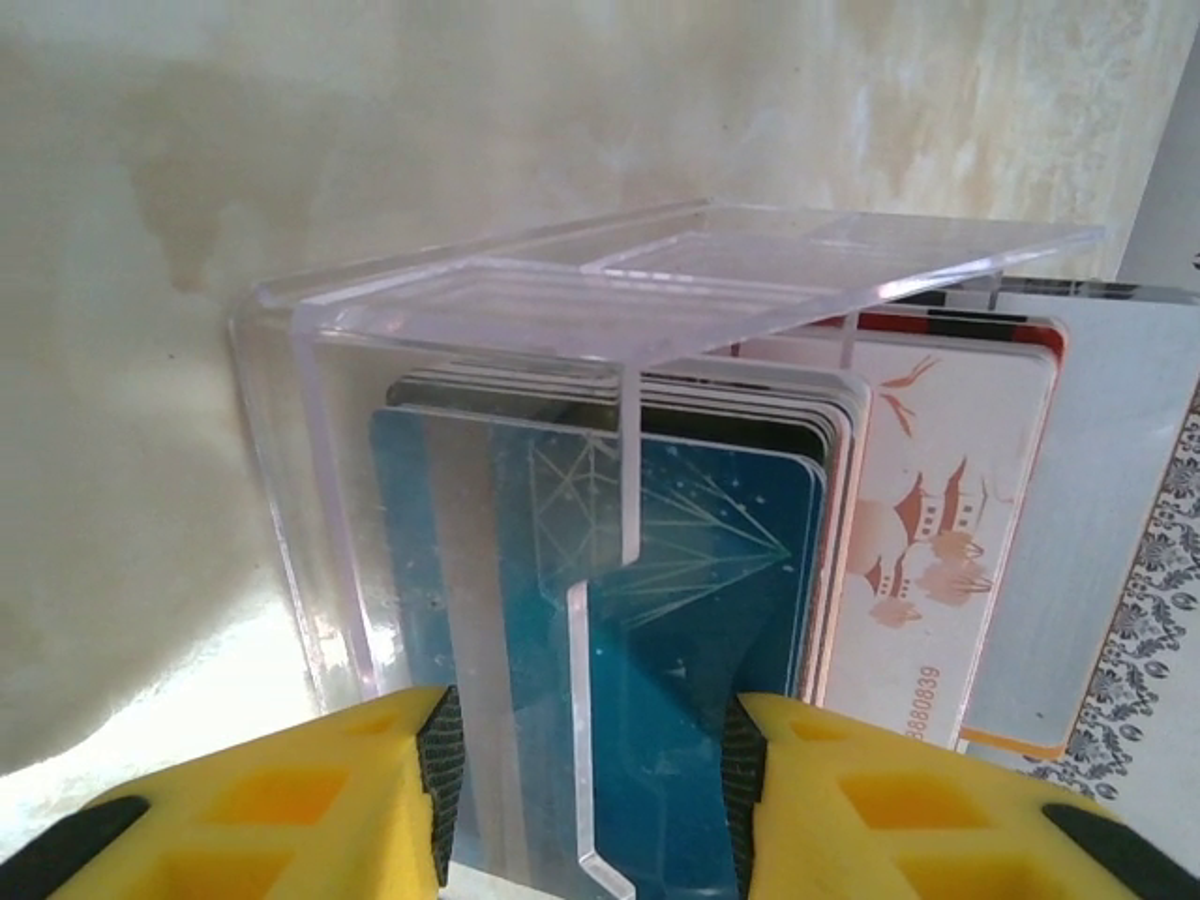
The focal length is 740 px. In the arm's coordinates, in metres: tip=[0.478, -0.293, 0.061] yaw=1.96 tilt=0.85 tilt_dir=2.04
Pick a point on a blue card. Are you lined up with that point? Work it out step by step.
Blue card: pixel (715, 617)
Where the gripper would land if lowered straight down: (572, 711)
Error right in the picture ≈ 0.010 m
Error up in the picture ≈ 0.016 m
Picture right, in the arm's axes = (cos(yaw), sin(yaw)) = (cos(1.96), sin(1.96)) = (-0.379, 0.925)
Picture up, in the arm's axes = (-sin(yaw), cos(yaw)) = (-0.925, -0.379)
Move = error right · picture right + error up · picture up = 0.010 · (-0.379, 0.925) + 0.016 · (-0.925, -0.379) = (-0.019, 0.003) m
Goal = tip + move = (0.478, -0.293) + (-0.019, 0.003) = (0.459, -0.290) m
Length of the move = √((-0.019)² + 0.003²) = 0.019 m
Lined up (within 0.02 m)? 0.019 < 0.02, so yes
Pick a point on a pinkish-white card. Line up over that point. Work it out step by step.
Pinkish-white card: pixel (936, 546)
Where the gripper would land if lowered straight down: (572, 711)
Error right in the picture ≈ 0.045 m
Error up in the picture ≈ 0.016 m
Picture right, in the arm's axes = (cos(yaw), sin(yaw)) = (cos(1.96), sin(1.96)) = (-0.379, 0.925)
Picture up, in the arm's axes = (-sin(yaw), cos(yaw)) = (-0.925, -0.379)
Move = error right · picture right + error up · picture up = 0.045 · (-0.379, 0.925) + 0.016 · (-0.925, -0.379) = (-0.032, 0.036) m
Goal = tip + move = (0.478, -0.293) + (-0.032, 0.036) = (0.446, -0.257) m
Length of the move = √((-0.032)² + 0.036²) = 0.048 m
Already lined up (within 0.02 m)? 0.048 ≥ 0.02, so no
